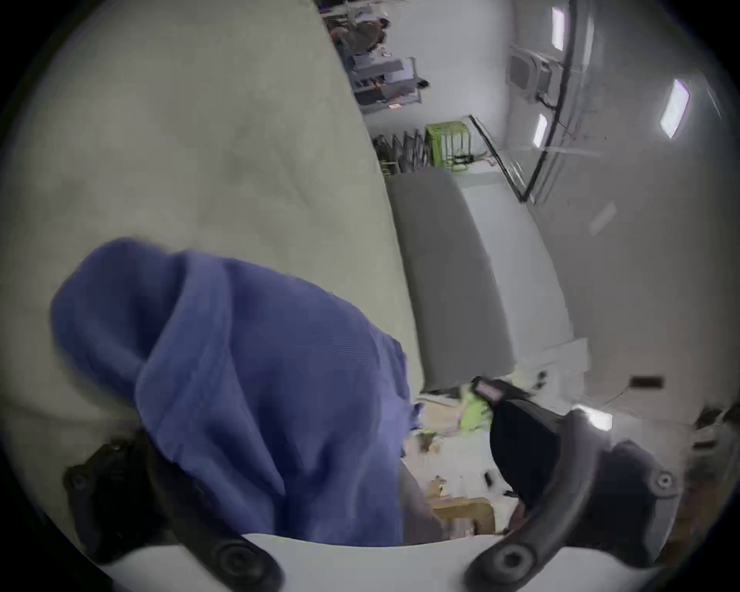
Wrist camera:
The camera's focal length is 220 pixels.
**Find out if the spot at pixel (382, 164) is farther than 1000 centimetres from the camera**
no

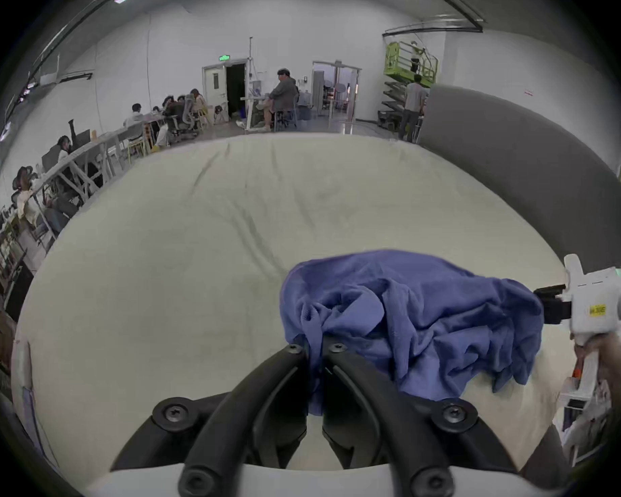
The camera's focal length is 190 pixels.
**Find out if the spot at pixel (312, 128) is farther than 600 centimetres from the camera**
no

